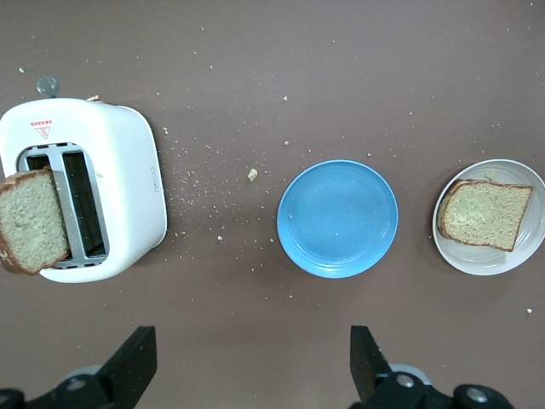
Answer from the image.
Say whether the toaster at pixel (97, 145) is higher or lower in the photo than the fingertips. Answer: The toaster at pixel (97, 145) is higher in the photo.
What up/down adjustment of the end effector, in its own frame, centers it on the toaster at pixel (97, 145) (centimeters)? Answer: The TCP, moving up or down in the end effector's frame to center on the toaster at pixel (97, 145), needs to go 11.5cm up.
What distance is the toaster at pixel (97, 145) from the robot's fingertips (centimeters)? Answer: It's 31.3cm.
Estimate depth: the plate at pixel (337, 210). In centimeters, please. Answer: Its depth is about 55.0cm.
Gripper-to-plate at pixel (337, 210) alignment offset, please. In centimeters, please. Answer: 11.3cm to the right and 2.4cm up in the end effector's frame.
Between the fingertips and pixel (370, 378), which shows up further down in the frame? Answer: In the frame, pixel (370, 378) appears further down.
